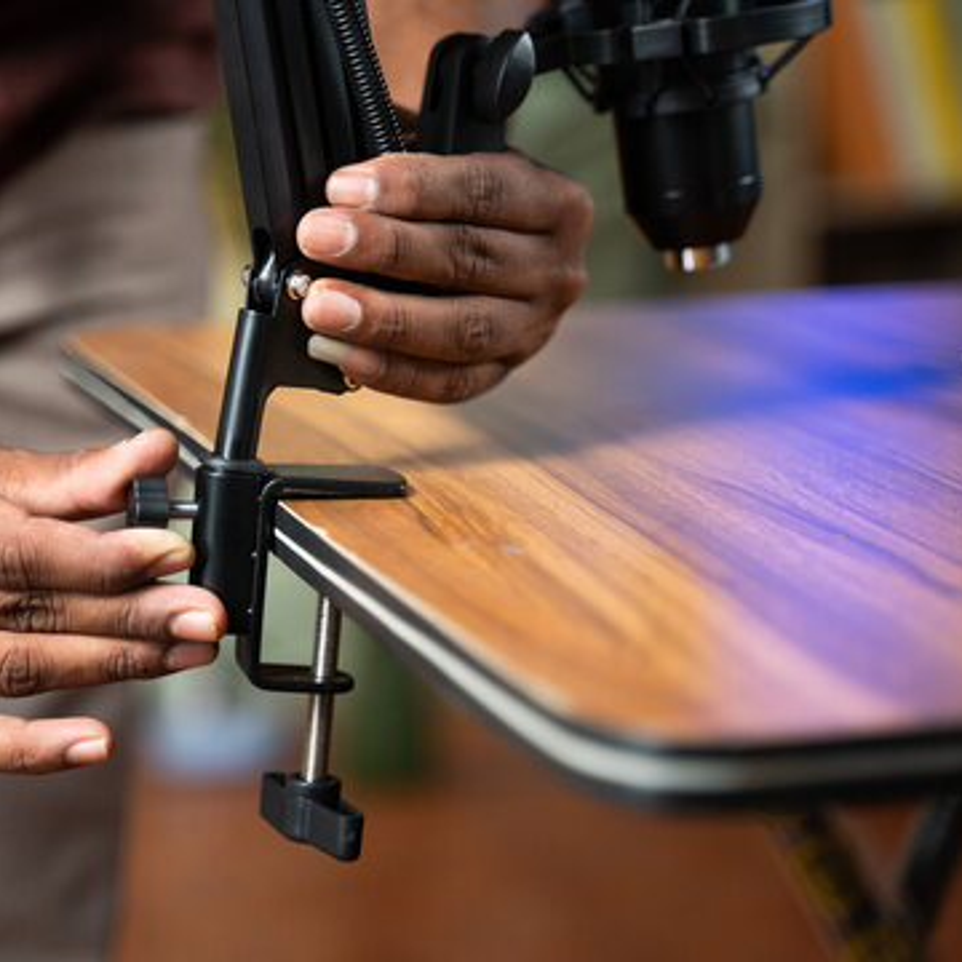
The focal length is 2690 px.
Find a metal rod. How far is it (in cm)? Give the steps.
Pixel: (322, 701)
Endpoints: (313, 781), (330, 599)
Size in the image = √((330 − 313)² + (781 − 599)²) = 183 px
True size ≈ 5.7 cm
Distance from the camera = focal length × true size / size in the image = 2690 × 5.7 / 183 = 83.8 cm
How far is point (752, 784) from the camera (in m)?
0.640
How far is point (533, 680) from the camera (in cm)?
67.3
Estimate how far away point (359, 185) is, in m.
0.856
